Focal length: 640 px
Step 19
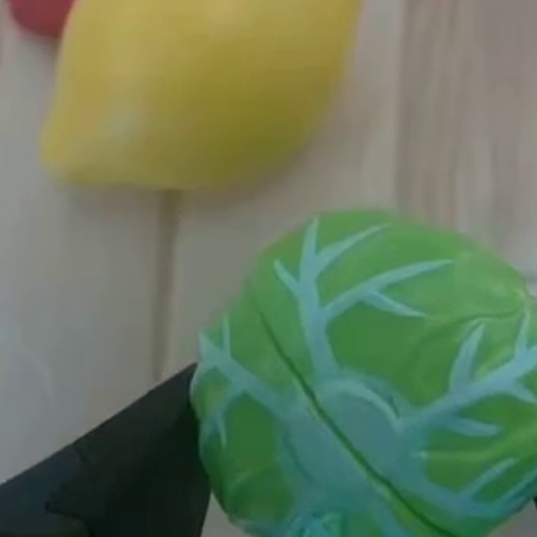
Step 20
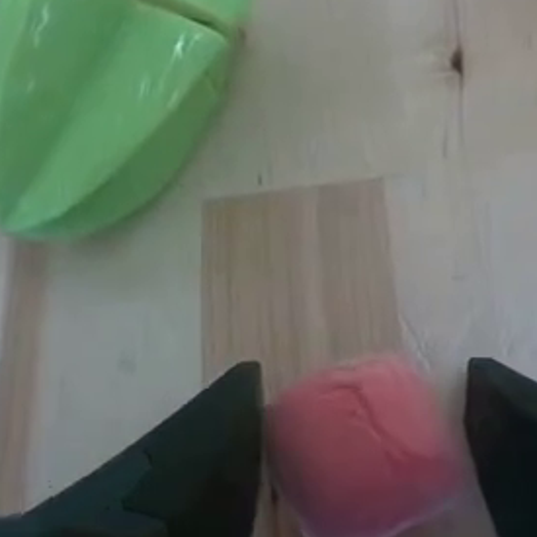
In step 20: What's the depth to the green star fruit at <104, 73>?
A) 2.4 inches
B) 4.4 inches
B

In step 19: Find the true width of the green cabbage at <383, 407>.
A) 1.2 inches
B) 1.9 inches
B

